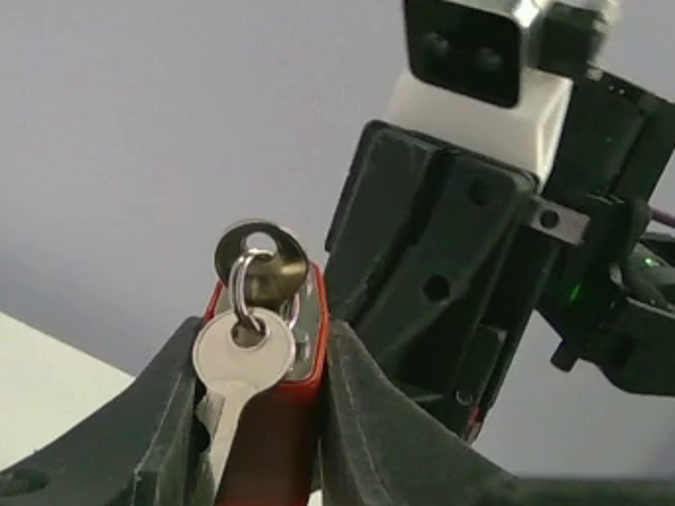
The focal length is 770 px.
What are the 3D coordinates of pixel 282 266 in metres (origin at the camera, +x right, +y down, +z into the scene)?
(-0.009, 0.002, 0.123)

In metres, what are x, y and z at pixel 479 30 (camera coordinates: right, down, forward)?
(0.043, -0.068, 0.236)

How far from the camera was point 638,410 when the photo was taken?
80.4cm

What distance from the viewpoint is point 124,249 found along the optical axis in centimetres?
69.6

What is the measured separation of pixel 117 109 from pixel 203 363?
0.583m

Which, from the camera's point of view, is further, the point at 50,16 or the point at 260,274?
the point at 50,16

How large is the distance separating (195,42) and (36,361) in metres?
0.299

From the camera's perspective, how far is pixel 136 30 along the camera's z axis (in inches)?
24.85

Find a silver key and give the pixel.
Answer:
(239, 357)

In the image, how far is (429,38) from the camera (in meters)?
0.248

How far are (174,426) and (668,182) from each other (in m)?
0.688

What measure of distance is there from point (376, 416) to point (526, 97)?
18.1cm

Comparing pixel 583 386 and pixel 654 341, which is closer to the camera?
pixel 654 341

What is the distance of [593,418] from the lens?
0.805 m

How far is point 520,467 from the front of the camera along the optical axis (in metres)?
0.821

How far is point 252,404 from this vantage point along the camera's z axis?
4.60 inches

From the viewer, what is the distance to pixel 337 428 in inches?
3.90

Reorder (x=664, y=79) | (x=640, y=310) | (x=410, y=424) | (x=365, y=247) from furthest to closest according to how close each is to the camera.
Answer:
1. (x=664, y=79)
2. (x=640, y=310)
3. (x=365, y=247)
4. (x=410, y=424)
